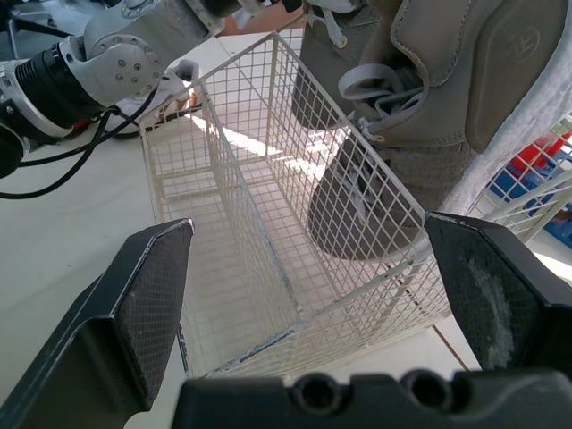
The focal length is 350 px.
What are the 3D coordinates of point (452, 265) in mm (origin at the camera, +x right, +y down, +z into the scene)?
(43, 13, 86)

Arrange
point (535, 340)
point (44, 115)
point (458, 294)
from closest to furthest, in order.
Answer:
point (535, 340)
point (458, 294)
point (44, 115)

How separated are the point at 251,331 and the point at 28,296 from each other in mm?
211

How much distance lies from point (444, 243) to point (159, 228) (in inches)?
2.92

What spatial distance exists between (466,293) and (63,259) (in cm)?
37.9

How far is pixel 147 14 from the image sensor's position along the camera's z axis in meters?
0.23

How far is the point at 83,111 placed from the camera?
10.39 inches

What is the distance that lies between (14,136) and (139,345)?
26.8cm

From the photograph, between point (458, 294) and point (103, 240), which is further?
point (103, 240)

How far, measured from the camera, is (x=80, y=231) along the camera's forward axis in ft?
1.22

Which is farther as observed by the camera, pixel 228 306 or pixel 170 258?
pixel 228 306

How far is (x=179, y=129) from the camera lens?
0.49 meters

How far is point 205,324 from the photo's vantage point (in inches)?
12.67

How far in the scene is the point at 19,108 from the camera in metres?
0.25

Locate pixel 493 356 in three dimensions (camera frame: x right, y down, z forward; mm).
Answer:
(43, 29, 69)

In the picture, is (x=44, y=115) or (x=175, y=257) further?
(x=44, y=115)

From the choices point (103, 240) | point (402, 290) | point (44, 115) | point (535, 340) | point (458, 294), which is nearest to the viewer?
point (535, 340)

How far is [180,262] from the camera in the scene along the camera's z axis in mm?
92

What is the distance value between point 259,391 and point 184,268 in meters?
0.05

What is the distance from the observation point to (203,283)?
0.35m

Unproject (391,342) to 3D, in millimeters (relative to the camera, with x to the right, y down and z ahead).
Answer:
(103, 121, 323)

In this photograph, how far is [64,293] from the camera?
12.91 inches

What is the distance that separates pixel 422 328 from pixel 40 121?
0.36m
